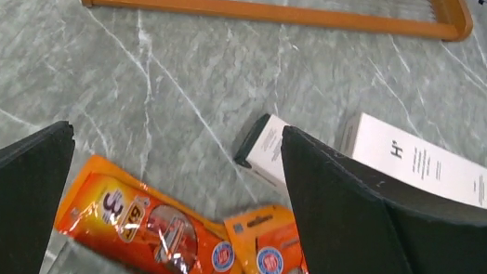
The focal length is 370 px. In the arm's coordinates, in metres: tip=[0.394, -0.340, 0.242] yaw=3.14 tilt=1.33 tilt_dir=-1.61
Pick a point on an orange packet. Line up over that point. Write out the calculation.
Orange packet: pixel (139, 228)
Spot straight below the gripper: (150, 203)
Offset right in the image ≈ -0.009 m
Offset up in the image ≈ -0.021 m
Image right, in the arm's axes = (cos(yaw), sin(yaw)) = (cos(3.14), sin(3.14)) = (-1.000, 0.002)
Image up, in the arm's axes = (-sin(yaw), cos(yaw)) = (-0.002, -1.000)
Move = offset right × image right + offset up × image up = -0.009 × (-1.000, 0.002) + (-0.021) × (-0.002, -1.000) = (0.009, 0.021) m
Target = tip + move = (0.394, -0.340) + (0.009, 0.021) = (0.403, -0.319) m
Distance to move = √(0.009² + 0.021²) = 0.023 m
Lined up to begin with (within 0.02 m)? 0.023 ≥ 0.02, so no
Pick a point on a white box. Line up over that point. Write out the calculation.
White box: pixel (379, 146)
Spot straight below the gripper: (150, 203)
Offset right in the image ≈ 0.235 m
Offset up in the image ≈ 0.063 m
Image right, in the arm's axes = (cos(yaw), sin(yaw)) = (cos(3.14), sin(3.14)) = (-1.000, 0.002)
Image up, in the arm's axes = (-sin(yaw), cos(yaw)) = (-0.002, -1.000)
Move = offset right × image right + offset up × image up = 0.235 × (-1.000, 0.002) + 0.063 × (-0.002, -1.000) = (-0.235, -0.063) m
Target = tip + move = (0.394, -0.340) + (-0.235, -0.063) = (0.159, -0.403) m
Distance to move = √((-0.235)² + (-0.063)²) = 0.243 m
Lined up to begin with (within 0.02 m)? 0.243 ≥ 0.02, so no
